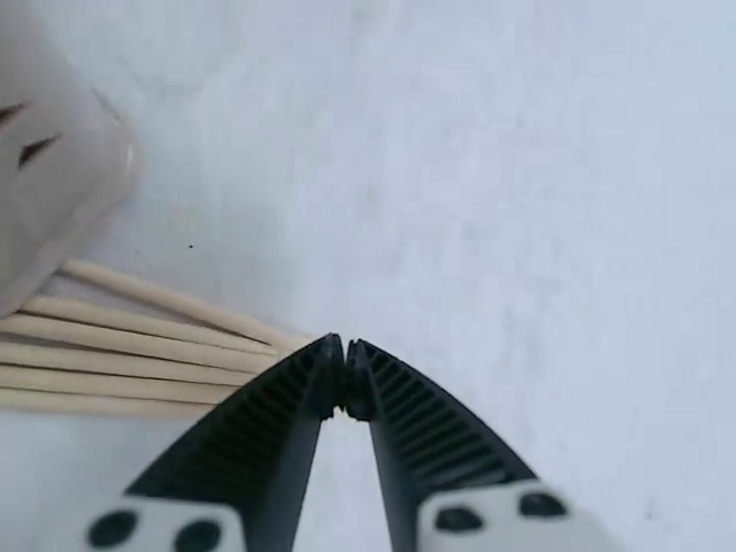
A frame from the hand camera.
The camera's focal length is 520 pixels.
pixel [557, 396] behind the pale basket at [52, 173] (depth) (centimetres) ... 4
depth reading for pixel [307, 152] (centimetres) ... 18
more distant of pixel [237, 487] / the loose chopsticks at [128, 358] ... loose chopsticks at [128, 358]
depth of pixel [363, 53] (centimetres) ... 18
